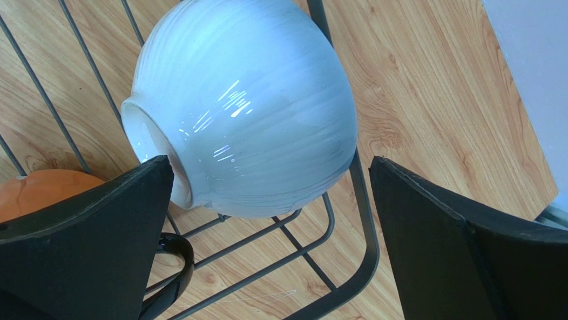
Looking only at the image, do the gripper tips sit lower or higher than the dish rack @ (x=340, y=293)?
The gripper tips are higher in the image.
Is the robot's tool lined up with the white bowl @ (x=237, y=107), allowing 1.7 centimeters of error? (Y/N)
N
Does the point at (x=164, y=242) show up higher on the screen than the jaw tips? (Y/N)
N.
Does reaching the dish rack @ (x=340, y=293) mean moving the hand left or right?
From what I can see, right.
